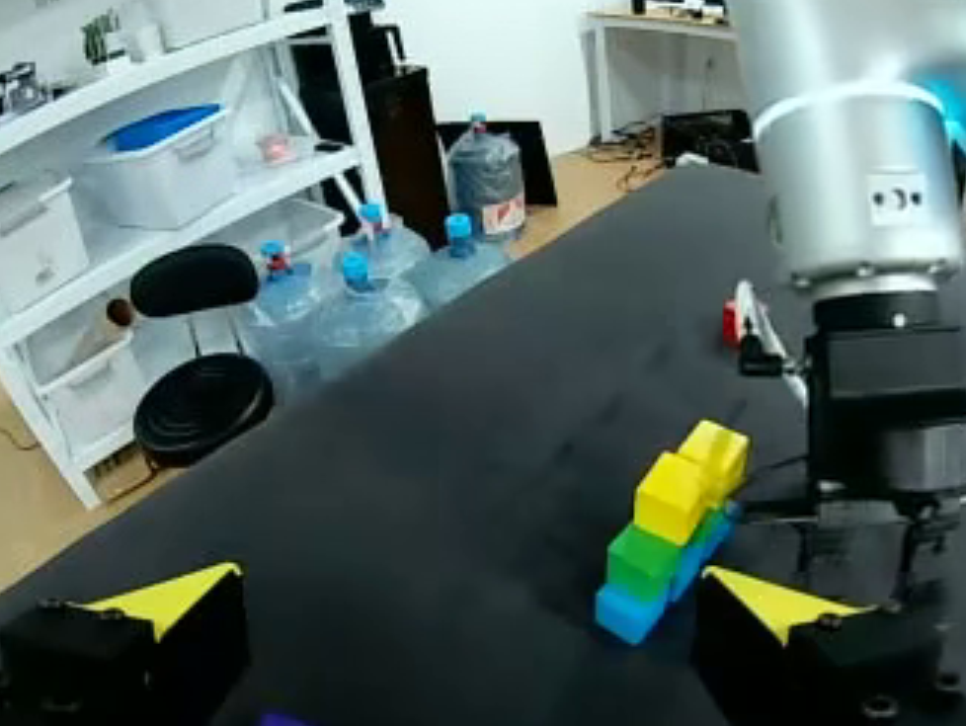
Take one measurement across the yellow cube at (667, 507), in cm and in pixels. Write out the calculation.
True size ~ 4.0 cm
Endpoints: (651, 532), (696, 465)
Size in pixels = sqrt((696 - 651)**2 + (532 - 465)**2) = 81 px
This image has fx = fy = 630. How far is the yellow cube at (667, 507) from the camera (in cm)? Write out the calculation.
Depth = focal length * true size / size in pixels = 630 * 4.0 / 81 = 31.1 cm
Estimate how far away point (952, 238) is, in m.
0.198
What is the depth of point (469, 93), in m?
2.378
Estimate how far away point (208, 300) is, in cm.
123.1
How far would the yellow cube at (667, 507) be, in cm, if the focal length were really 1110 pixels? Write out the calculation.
Depth = focal length * true size / size in pixels = 1110 * 4.0 / 81 = 54.8 cm
